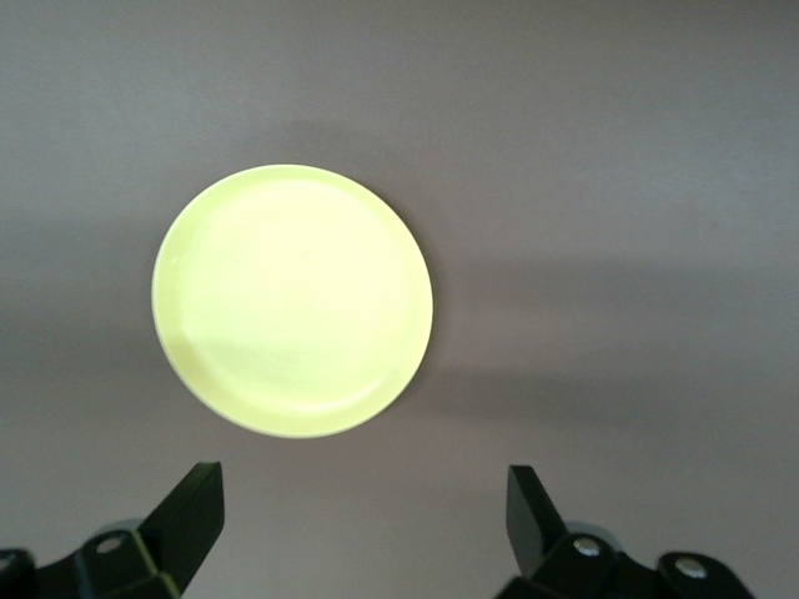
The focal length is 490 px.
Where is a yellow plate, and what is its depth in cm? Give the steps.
Location: (292, 301)
Opposite edges: (151, 301), (432, 301)
Size in the image = 432 − 151 = 281 px
Real size ≈ 18.8 cm
Depth = focal length × real size / size in the image = 490 × 18.8 / 281 = 32.8 cm
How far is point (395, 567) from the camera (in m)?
0.371
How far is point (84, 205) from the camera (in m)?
0.326
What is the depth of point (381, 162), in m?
0.318
